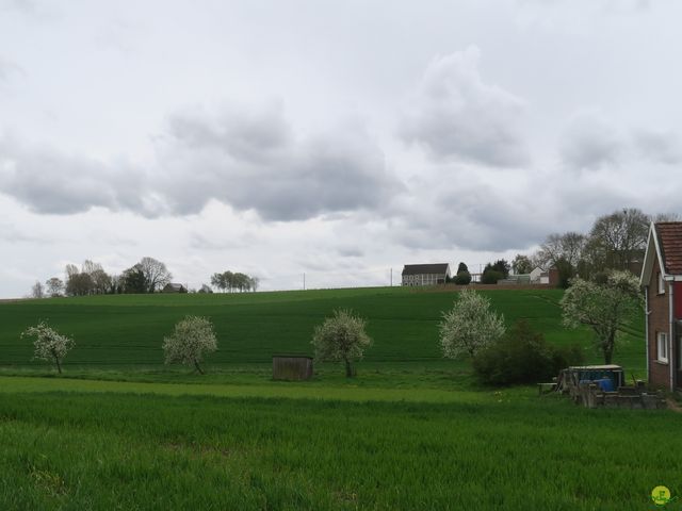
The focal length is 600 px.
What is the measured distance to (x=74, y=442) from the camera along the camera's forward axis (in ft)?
31.5

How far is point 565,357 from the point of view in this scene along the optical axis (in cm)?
3559

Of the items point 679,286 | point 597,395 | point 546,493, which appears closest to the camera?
point 546,493

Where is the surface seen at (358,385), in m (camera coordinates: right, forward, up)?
(1.03, 35.09, -7.63)

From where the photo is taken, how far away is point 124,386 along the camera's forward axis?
3200 cm

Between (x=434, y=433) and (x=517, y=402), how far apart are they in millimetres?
12011

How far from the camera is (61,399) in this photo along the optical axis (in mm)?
18422

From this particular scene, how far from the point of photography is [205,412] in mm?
14648

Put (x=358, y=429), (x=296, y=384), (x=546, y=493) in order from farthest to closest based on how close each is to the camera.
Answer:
(x=296, y=384) > (x=358, y=429) > (x=546, y=493)

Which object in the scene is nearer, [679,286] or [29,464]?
[29,464]

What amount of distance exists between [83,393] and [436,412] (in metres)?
14.3

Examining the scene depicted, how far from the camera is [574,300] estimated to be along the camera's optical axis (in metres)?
43.4

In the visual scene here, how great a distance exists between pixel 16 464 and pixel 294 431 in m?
4.84

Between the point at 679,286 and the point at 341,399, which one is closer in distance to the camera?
the point at 341,399

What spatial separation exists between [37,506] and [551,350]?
1312 inches

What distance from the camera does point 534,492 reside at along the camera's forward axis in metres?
6.95

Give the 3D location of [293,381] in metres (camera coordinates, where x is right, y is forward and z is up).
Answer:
(-3.01, 38.09, -8.01)

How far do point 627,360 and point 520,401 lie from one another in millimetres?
31843

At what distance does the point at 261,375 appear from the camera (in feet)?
137

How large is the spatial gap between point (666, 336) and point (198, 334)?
101 feet

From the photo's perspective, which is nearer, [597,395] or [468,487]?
[468,487]

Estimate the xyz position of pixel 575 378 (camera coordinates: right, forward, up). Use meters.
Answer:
(10.34, 26.41, -5.41)

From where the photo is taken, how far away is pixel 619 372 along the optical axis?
29.0 m
